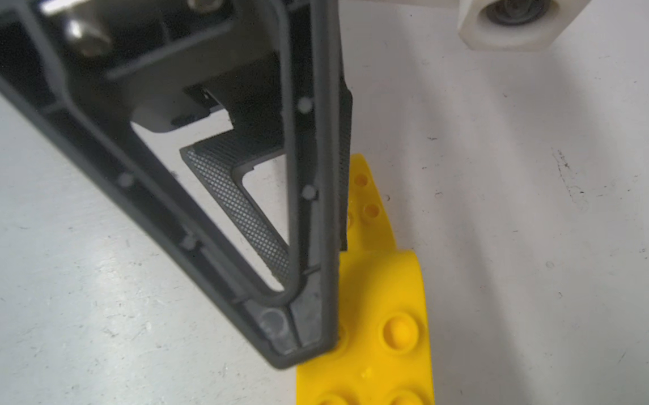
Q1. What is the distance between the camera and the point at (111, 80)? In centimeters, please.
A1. ~7.0 cm.

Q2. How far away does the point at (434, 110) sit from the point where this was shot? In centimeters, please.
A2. ~24.1 cm.

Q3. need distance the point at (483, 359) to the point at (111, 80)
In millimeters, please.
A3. ~189 mm.

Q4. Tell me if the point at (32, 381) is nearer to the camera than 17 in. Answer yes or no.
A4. Yes.

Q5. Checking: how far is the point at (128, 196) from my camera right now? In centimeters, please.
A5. ~7.0 cm.

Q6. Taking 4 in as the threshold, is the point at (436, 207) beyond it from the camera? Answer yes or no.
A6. Yes.

